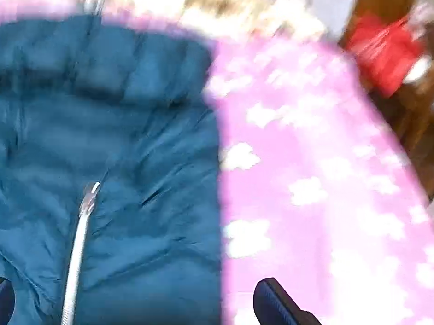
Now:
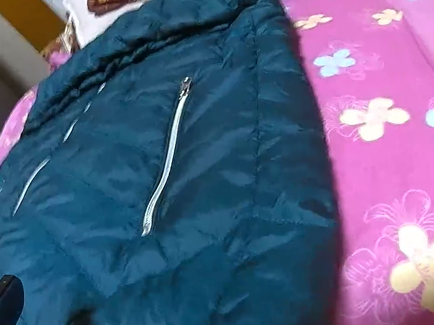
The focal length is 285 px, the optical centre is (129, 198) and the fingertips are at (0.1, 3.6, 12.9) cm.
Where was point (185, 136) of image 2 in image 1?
[86, 301]
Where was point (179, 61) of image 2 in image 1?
[83, 141]
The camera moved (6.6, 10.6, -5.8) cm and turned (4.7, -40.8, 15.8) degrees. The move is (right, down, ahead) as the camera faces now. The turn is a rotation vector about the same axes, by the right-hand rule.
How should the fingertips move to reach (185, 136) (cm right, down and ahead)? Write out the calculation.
Same point in image 1: (86, 301)
Lens distortion: small
Corrected for the turn = (86, 301) rotated by (-4.7, 40.8, -15.8) degrees = (355, 331)
Shift in y = 331 - 136 = 195 px
Pixels from centre = 331 - 198 = 133 px
Depth = (focal length × move down - pixels from centre × move ahead) / shift = (285 × 10.6 - 133 × (-5.8)) / 195 = (3021 - (-771.4)) / 195 = 3792.4 / 195 = 19.4 cm
Right of the camera ≈ 3.9 cm
Down from the camera ≈ -4.4 cm
From the fingertips = (right, down, depth) - fingertips = (3.9, -4.4, 19.4) - (0.1, 3.6, 12.9) = (3.8, -8.0, 6.5) cm
Between the fingers? no
